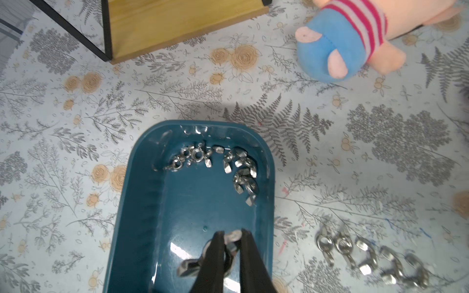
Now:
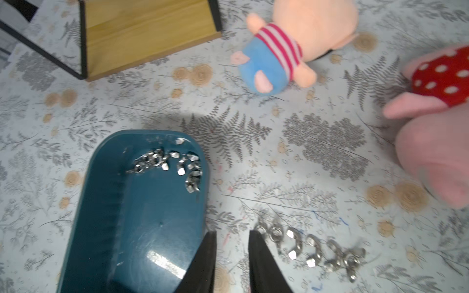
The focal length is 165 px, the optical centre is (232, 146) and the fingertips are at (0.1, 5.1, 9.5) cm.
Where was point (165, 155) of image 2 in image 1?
[208, 150]
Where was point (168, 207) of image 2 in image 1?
[214, 209]
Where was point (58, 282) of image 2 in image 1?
out of view
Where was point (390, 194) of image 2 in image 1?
out of view
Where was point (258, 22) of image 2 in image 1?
out of view
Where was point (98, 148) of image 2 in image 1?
[138, 140]
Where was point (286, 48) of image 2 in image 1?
[371, 22]
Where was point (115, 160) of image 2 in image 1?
[153, 154]
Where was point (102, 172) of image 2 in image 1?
[141, 167]
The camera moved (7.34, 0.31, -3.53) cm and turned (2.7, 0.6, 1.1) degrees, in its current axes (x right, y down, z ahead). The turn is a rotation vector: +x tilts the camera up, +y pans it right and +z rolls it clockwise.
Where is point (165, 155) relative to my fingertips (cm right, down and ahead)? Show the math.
In image 1: (208, 150)
Lens distortion: small
Corrected for the turn = (208, 150) rotated by (-2.7, -0.6, -1.1) degrees = (206, 158)
Parallax in x = 206 - 165 = 41 px
Pixels from centre = 206 - 232 = -26 px
Depth = (focal length * move right - pixels from centre * move ahead) / parallax = (165 * 7.34 - (-26) * (-3.53)) / 41 = (1211.1 - 91.78) / 41 = 1119.32 / 41 = 27.3 cm
Right of the camera = (x - centre x) * depth / focal length = (165 - 232) * 27.3 / 165 = -11.1 cm
Down from the camera = (y - centre y) * depth / focal length = (155 - 146) * 27.3 / 165 = 1.5 cm
Offset = (right, down, depth) - fingertips = (-11.1, 1.5, 27.3) - (0.1, 5.1, 9.5) = (-11.2, -3.6, 17.8) cm
If I closed now, would that point be between the fingertips? no
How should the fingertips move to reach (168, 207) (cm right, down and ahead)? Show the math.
In image 1: (214, 209)
Lens distortion: small
Corrected for the turn = (214, 209) rotated by (-2.7, -0.6, -1.1) degrees = (213, 219)
Parallax in x = 213 - 168 = 45 px
Pixels from centre = 213 - 232 = -19 px
Depth = (focal length * move right - pixels from centre * move ahead) / parallax = (165 * 7.34 - (-19) * (-3.53)) / 45 = (1211.1 - 67.07) / 45 = 1144.03 / 45 = 25.4 cm
Right of the camera ~ -9.7 cm
Down from the camera ~ 8.7 cm
Offset = (right, down, depth) - fingertips = (-9.7, 8.7, 25.4) - (0.1, 5.1, 9.5) = (-9.8, 3.6, 15.9) cm
If I closed now, would that point be between the fingertips? no
